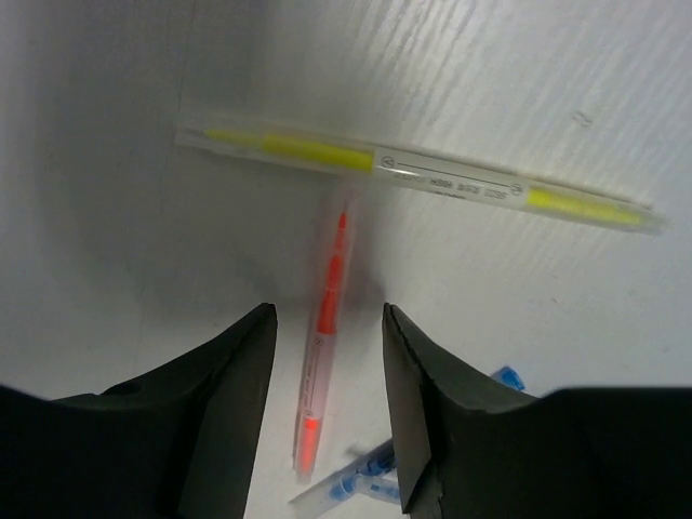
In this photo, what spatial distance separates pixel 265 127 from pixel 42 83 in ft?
0.188

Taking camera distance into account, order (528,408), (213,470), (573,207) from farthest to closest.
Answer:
1. (573,207)
2. (213,470)
3. (528,408)

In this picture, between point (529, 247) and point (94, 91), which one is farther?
point (529, 247)

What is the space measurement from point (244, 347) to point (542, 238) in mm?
106

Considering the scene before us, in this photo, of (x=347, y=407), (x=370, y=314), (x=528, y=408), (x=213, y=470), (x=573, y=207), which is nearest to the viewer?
(x=528, y=408)

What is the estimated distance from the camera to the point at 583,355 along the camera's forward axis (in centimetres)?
18.2

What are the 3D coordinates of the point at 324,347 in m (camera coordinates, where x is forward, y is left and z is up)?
(0.166, 0.008, -0.032)

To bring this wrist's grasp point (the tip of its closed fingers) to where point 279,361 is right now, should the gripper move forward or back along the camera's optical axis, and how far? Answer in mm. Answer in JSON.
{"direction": "forward", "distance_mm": 20}

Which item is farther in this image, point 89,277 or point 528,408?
point 89,277

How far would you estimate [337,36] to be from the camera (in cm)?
10.7

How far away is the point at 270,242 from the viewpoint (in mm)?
139

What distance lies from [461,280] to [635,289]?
0.232ft

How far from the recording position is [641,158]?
0.434 ft

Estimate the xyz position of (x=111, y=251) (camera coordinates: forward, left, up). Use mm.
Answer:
(137, 76, 5)

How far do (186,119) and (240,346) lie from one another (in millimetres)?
64

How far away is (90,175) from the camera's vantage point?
12.2 centimetres

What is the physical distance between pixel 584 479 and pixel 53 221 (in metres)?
0.149

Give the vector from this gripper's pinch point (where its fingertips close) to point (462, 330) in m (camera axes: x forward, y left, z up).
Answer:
(0.018, -0.052, -0.009)

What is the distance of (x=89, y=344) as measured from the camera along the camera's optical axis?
0.158 m

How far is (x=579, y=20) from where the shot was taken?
0.109m

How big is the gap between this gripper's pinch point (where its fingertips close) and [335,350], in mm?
26

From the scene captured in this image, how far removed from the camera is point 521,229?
0.471ft

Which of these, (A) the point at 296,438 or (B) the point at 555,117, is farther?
(A) the point at 296,438

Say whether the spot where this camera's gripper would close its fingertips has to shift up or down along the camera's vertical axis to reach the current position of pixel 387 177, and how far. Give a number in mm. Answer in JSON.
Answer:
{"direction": "up", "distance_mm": 43}

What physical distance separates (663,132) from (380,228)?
91 millimetres

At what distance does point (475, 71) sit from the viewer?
114mm

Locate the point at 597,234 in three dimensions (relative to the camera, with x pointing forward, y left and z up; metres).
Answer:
(0.147, -0.088, 0.011)
